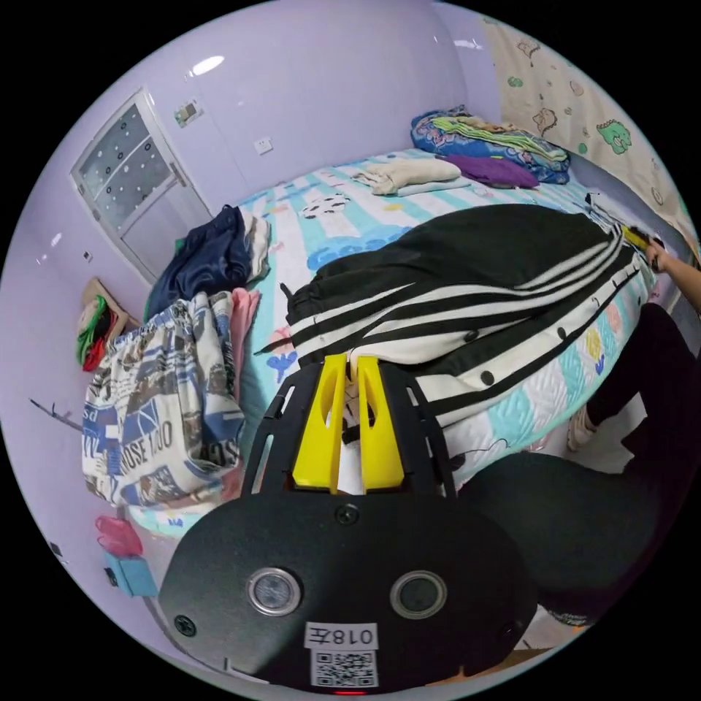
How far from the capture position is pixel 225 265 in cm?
38.7

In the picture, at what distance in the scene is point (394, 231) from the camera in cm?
46.2

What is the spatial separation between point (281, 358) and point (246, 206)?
1432 millimetres

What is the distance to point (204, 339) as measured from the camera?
0.243 meters

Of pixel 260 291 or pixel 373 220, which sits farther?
pixel 373 220

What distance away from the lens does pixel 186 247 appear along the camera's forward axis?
50.1cm

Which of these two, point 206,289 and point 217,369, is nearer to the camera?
point 217,369

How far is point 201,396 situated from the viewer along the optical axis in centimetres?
18.9

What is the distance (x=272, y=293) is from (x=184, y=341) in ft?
0.761

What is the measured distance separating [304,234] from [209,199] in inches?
56.35

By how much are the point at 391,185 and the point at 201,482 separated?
870mm

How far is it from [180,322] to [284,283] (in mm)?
239

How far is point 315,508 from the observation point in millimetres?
48

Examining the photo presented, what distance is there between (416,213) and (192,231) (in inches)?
30.15

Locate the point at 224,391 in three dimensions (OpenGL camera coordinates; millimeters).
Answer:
(-143, -40, -201)

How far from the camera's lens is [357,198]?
633 millimetres

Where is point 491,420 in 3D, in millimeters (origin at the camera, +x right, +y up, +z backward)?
(175, -82, -217)

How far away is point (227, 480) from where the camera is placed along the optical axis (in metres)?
0.215

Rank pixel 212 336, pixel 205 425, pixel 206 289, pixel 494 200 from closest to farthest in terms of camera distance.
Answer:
pixel 205 425 < pixel 212 336 < pixel 206 289 < pixel 494 200

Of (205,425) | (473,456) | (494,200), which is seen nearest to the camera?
(205,425)

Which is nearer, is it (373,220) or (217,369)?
(217,369)

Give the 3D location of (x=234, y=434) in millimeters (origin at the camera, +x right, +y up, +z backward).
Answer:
(-129, -86, -195)

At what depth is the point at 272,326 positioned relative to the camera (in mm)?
355
